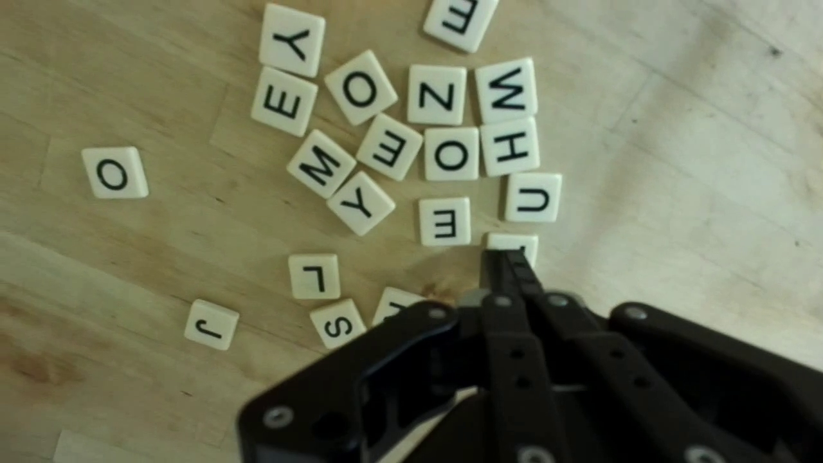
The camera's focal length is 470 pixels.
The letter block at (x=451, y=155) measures 0.7 in across.
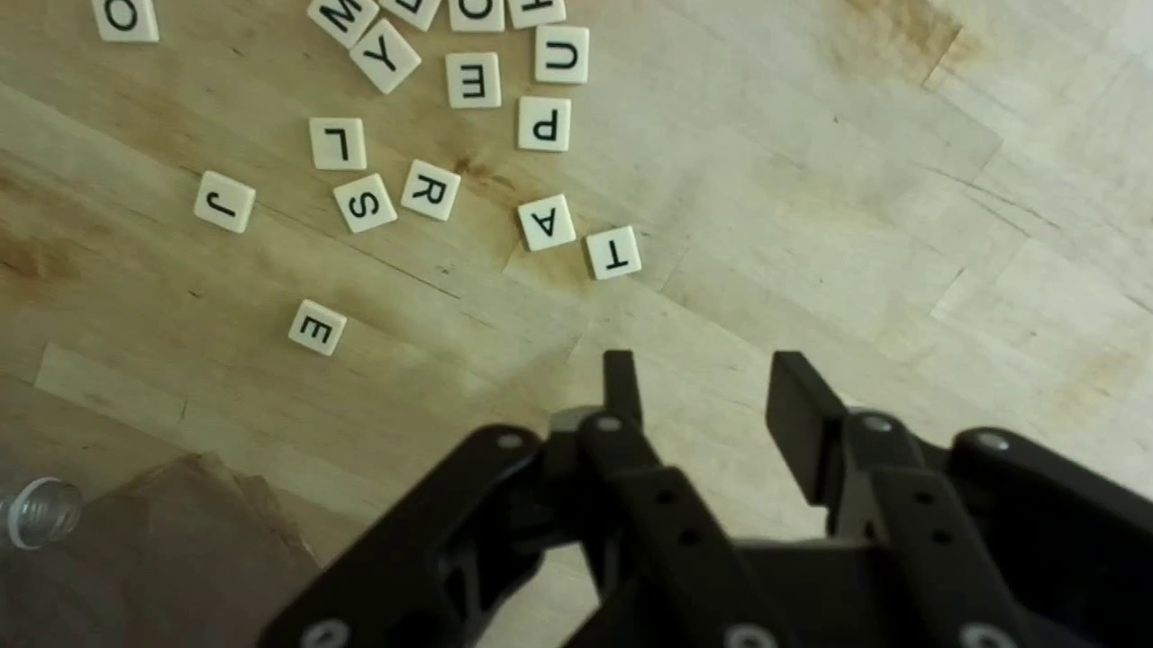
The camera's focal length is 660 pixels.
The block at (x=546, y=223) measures 0.8 in across.
